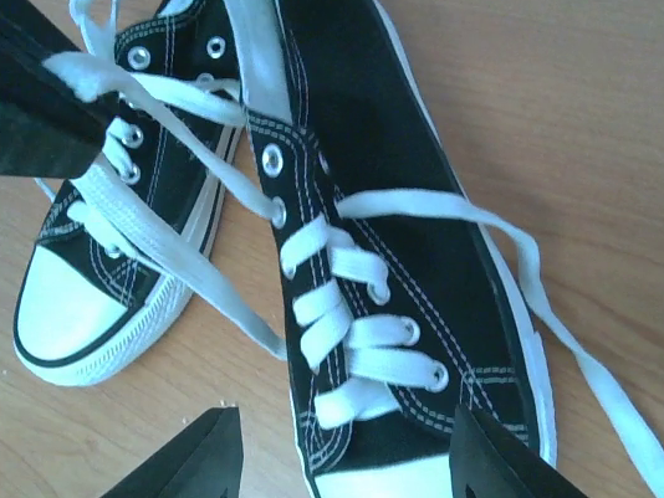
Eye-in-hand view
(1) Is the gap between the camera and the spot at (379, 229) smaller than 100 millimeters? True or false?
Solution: false
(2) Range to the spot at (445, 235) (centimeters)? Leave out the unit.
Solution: 16.9
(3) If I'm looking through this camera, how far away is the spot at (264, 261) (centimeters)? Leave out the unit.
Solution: 22.9
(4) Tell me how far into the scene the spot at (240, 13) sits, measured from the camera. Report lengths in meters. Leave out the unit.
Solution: 0.182
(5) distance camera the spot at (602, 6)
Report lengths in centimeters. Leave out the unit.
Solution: 19.8
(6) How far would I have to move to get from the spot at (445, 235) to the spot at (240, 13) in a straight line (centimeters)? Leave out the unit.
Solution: 11.1
